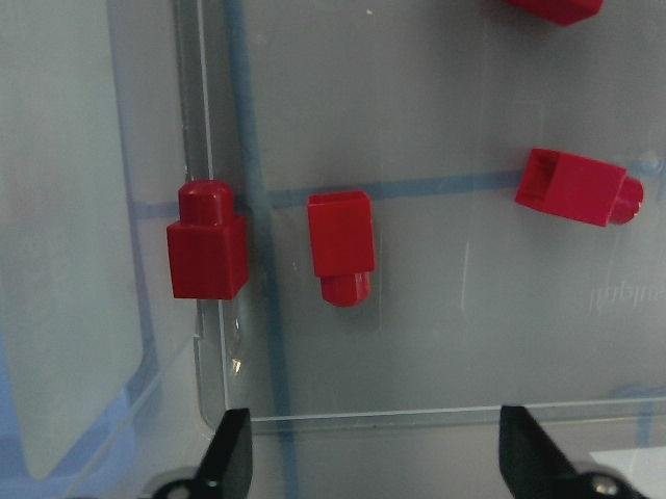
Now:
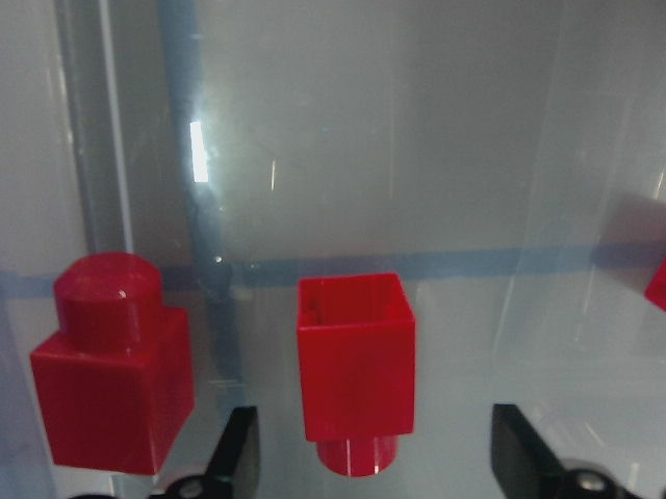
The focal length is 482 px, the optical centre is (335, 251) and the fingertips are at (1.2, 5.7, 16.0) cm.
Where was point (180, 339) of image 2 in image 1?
[241, 231]
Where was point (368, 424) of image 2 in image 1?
[348, 261]
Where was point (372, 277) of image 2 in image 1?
[349, 193]
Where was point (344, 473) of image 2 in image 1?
[339, 304]
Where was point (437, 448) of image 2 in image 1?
[402, 314]
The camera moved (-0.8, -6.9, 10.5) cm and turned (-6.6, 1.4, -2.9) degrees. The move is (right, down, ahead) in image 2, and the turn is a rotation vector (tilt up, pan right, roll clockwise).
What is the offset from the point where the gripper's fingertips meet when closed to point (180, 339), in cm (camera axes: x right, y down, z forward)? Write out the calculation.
Match in image 1: (241, 231)
Lens distortion: small
With the camera's turn undone = (241, 231) rotated by (6.6, -1.4, 2.9) degrees = (230, 169)
Shift in y = 169 - 339 = -170 px
Pixels from centre = 169 - 251 = -82 px
Depth = (focal length * move down - pixels from centre * move ahead) / shift = (482 * (-6.9) - (-82) * 10.5) / (-170) = (-3325.8 - (-861)) / (-170) = -2464.8 / (-170) = 14.5 cm
Right of the camera = (x - centre x) * depth / focal length = (180 - 335) * 14.5 / 482 = -4.7 cm
Down from the camera = (y - centre y) * depth / focal length = (339 - 251) * 14.5 / 482 = 2.6 cm
From the fingertips = (right, down, depth) - fingertips = (-4.7, 2.6, 14.5) - (1.2, 5.7, 16.0) = (-5.9, -3.1, -1.5) cm
Is that point where the fingertips would close? no
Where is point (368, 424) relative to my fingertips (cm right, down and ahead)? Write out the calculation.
Match in image 1: (348, 261)
Lens distortion: small
With the camera's turn undone = (348, 261) rotated by (6.6, -1.4, 2.9) degrees = (337, 206)
Shift in y = 206 - 424 = -218 px
Pixels from centre = 206 - 251 = -45 px
Depth = (focal length * move down - pixels from centre * move ahead) / shift = (482 * (-6.9) - (-45) * 10.5) / (-218) = (-3325.8 - (-472.5)) / (-218) = -2853.3 / (-218) = 13.1 cm
Right of the camera = (x - centre x) * depth / focal length = (368 - 335) * 13.1 / 482 = 0.9 cm
Down from the camera = (y - centre y) * depth / focal length = (424 - 251) * 13.1 / 482 = 4.7 cm
From the fingertips = (right, down, depth) - fingertips = (0.9, 4.7, 13.1) - (1.2, 5.7, 16.0) = (-0.3, -1.0, -2.9) cm
Is that point where the fingertips would close? maybe
